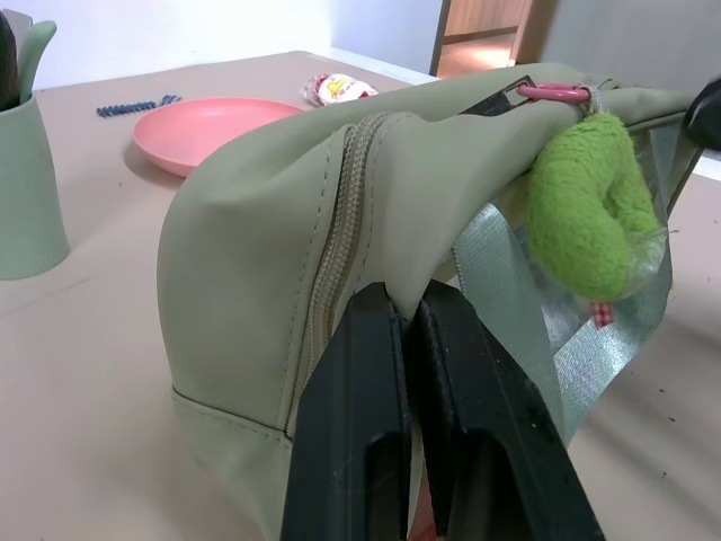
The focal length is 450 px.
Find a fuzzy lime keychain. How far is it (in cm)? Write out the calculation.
Location: (597, 236)
Edges: (560, 135), (619, 298)
Span in pixels = √((619 - 560)² + (298 - 135)²) = 173 px
Actual span ≈ 4.4 cm
Distance = focal length · actual span / span in pixels = 450 · 4.4 / 173 = 11.4 cm
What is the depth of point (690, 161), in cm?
20.0
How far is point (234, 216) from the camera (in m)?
0.12
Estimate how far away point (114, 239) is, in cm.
32.4
